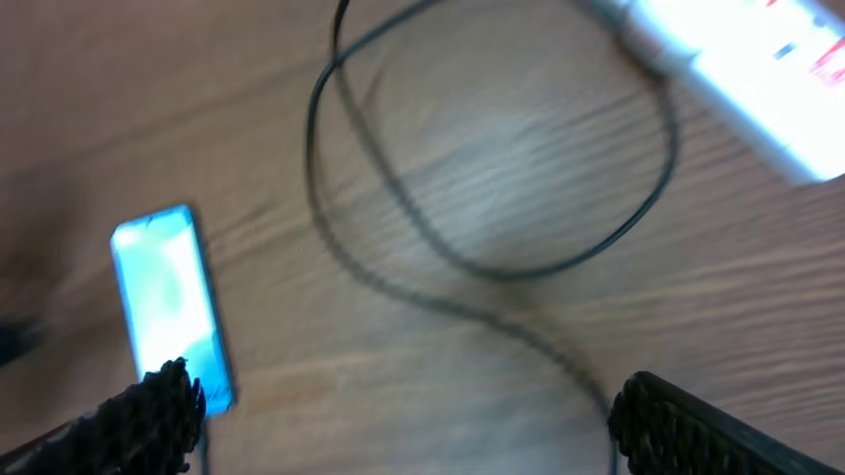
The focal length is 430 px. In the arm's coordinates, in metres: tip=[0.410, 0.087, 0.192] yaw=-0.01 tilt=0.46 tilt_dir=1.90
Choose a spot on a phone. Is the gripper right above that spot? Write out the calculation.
Phone: pixel (160, 264)
Where the gripper would land: (468, 289)
Offset right in the picture ≈ -0.235 m
Offset up in the picture ≈ 0.014 m
Picture right, in the arm's axes = (cos(yaw), sin(yaw)) = (cos(-0.01), sin(-0.01)) = (1.000, -0.010)
Picture up, in the arm's axes = (-sin(yaw), cos(yaw)) = (0.010, 1.000)
Move = offset right · picture right + offset up · picture up = -0.235 · (1.000, -0.010) + 0.014 · (0.010, 1.000) = (-0.235, 0.016) m
Target = tip + move = (0.410, 0.087) + (-0.235, 0.016) = (0.175, 0.103) m
Length of the move = √((-0.235)² + 0.016²) = 0.236 m
Lined up (within 0.02 m)? 0.236 ≥ 0.02, so no
